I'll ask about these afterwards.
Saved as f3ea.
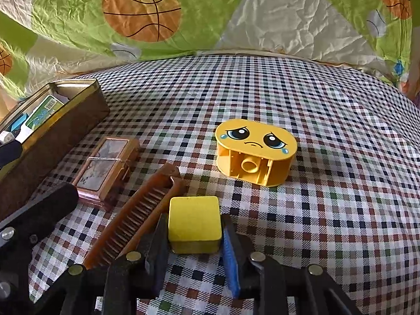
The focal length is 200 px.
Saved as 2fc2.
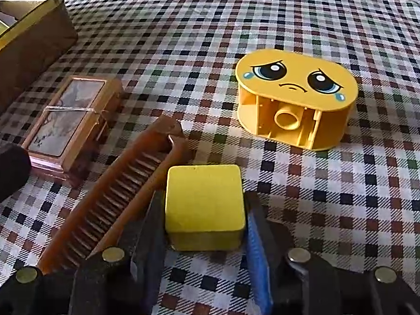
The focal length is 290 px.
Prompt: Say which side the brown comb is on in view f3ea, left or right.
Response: left

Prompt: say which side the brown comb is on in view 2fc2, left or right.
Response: left

